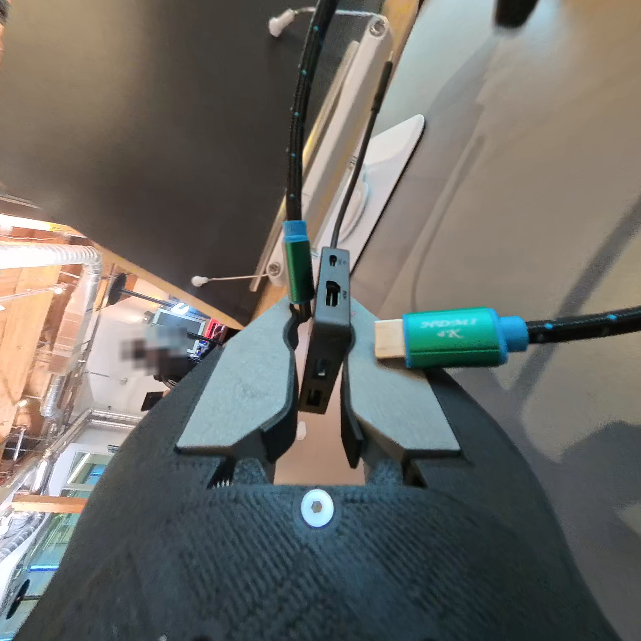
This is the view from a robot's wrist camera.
(1) Looking at this photo, what's the depth of the black switch seen at (329, 333)? I need it in mm. No need to be exact.
Solution: The camera is 92mm from the black switch seen at (329, 333).
(2) So how far away from us is point (87, 272) in this picture? I need it in mm. No need to be exact.
Solution: Maybe 4397mm.
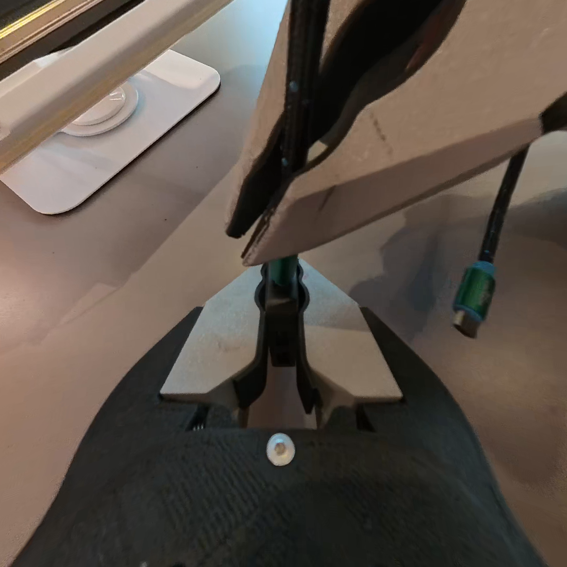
(3) Looking at this photo, what's the depth of the small black HDMI switch seen at (280, 331)? I need it in mm. No need to be exact.
Solution: The camera is 99mm from the small black HDMI switch seen at (280, 331).
(4) So how far away from us is the green-shelled HDMI plug seen at (283, 271) in this picture? I need it in mm. No need to be exact.
Solution: Maybe 95mm.
